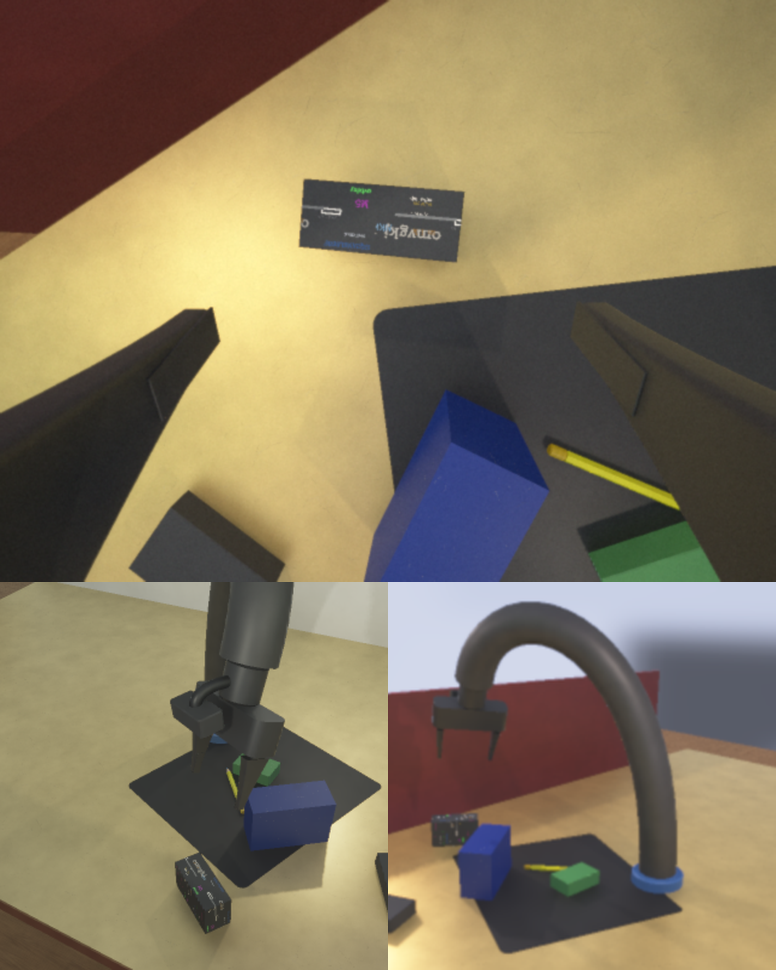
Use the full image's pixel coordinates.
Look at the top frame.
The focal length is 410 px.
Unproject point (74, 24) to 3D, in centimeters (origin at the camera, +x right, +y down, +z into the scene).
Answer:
(-26.0, -22.1, 33.7)

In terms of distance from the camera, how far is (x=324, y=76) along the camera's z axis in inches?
10.83

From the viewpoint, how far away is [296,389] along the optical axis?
11.68 inches

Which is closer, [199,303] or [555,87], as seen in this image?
[555,87]

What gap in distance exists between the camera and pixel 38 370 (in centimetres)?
31.9

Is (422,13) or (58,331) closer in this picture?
(422,13)

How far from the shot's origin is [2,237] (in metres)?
1.18

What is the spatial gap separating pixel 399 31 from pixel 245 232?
0.559 feet

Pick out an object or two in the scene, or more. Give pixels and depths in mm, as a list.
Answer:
- pencil (611, 476): 270 mm
- block (458, 501): 206 mm
- box (381, 219): 226 mm

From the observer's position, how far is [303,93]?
0.28m

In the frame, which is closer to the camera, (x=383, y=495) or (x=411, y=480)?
(x=411, y=480)

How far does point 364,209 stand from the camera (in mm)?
226

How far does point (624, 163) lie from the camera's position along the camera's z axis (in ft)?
0.85

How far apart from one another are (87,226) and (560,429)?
373mm

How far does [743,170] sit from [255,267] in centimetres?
32.4

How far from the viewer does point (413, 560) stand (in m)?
0.21

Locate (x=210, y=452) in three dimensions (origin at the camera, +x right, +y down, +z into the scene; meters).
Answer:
(-0.135, 0.123, 0.309)

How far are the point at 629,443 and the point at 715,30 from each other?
265mm
